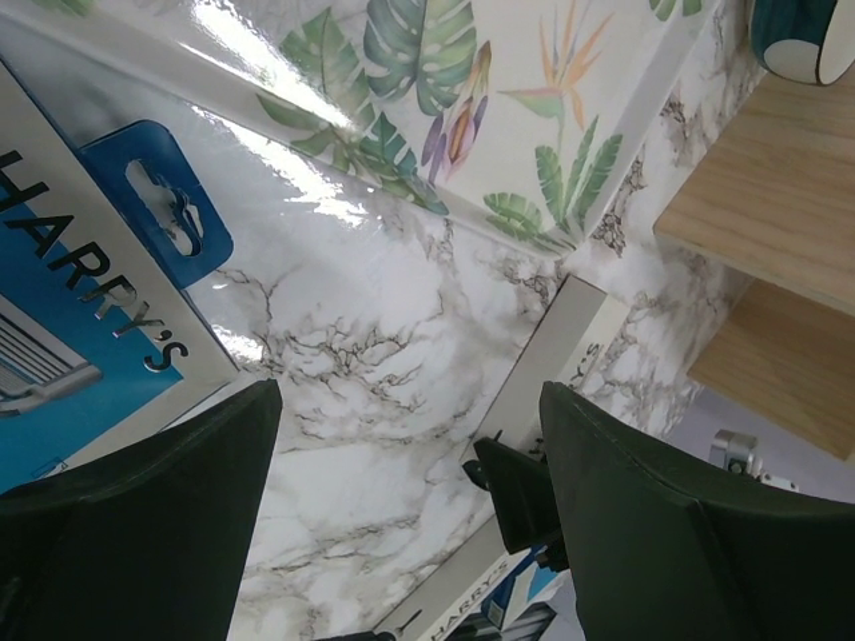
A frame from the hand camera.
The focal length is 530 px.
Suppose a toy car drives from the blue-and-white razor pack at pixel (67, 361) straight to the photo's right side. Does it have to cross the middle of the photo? Yes
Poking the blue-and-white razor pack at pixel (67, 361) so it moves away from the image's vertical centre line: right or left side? Right
